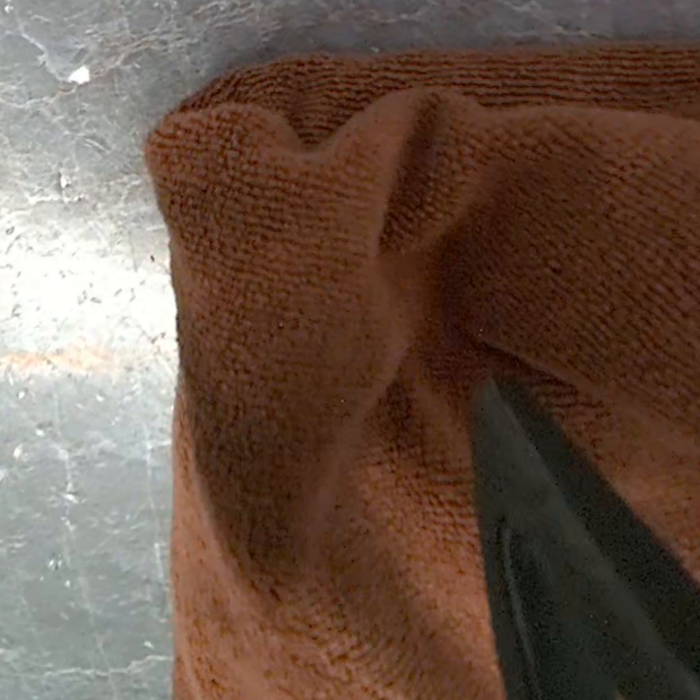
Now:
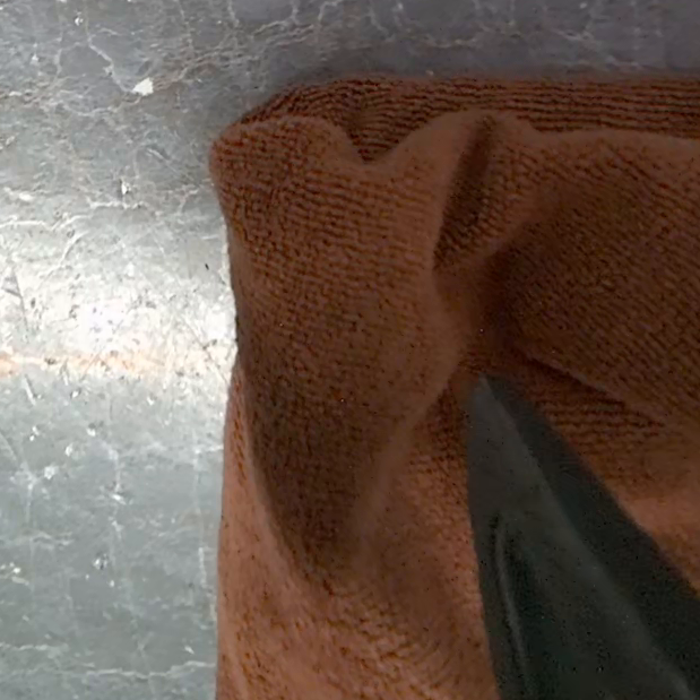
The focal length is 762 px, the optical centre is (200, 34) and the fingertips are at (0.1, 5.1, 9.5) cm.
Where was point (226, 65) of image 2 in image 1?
[165, 48]
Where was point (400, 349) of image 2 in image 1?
[345, 344]
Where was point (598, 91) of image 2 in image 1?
[545, 62]
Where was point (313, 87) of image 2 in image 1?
[255, 70]
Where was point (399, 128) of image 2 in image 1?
[343, 110]
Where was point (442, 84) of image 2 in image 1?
[387, 61]
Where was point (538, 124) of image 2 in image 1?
[485, 101]
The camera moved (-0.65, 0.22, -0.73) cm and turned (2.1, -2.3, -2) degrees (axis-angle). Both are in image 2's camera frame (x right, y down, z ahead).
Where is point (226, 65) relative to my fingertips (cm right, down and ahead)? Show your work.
Match in image 1: (165, 48)
Lens distortion: small
Without the rotation = (165, 48) rotated by (-2.1, 2.3, 2) degrees = (195, 75)
Parallax in x = 195 − 226 = -31 px
Pixels from centre = 195 − 200 = -5 px
Depth = (focal length × move right − pixels from centre × move ahead) / parallax = (762 × (-0.65) − (-5) × (-0.73)) / (-31) = (-495.3 − 3.65) / (-31) = -498.95 / (-31) = 16.1 cm
Right of the camera = (x − centre x) × depth / focal length = (226 − 200) × 16.1 / 762 = 0.5 cm
Down from the camera = (y − centre y) × depth / focal length = (65 − 34) × 16.1 / 762 = 0.7 cm
Offset = (right, down, depth) − fingertips = (0.5, 0.7, 16.1) − (0.1, 5.1, 9.5) = (0.4, -4.4, 6.6) cm
Between the fingers? no
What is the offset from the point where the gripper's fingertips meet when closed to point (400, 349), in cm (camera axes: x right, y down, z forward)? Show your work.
Match in image 1: (345, 344)
Lens distortion: small
Without the rotation = (345, 344) rotated by (-2.1, 2.3, 2) degrees = (368, 385)
Parallax in y = 385 − 349 = 36 px
Pixels from centre = 385 − 34 = 351 px
Depth = (focal length × move down − pixels from centre × move ahead) / parallax = (762 × 0.22 − 351 × (-0.73)) / 36 = (167.64 − (-256.23)) / 36 = 423.87 / 36 = 11.8 cm
Right of the camera ≈ 3.1 cm
Down from the camera ≈ 4.6 cm
Offset = (right, down, depth) − fingertips = (3.1, 4.6, 11.8) − (0.1, 5.1, 9.5) = (3.0, -0.5, 2.3) cm
Between the fingers? no
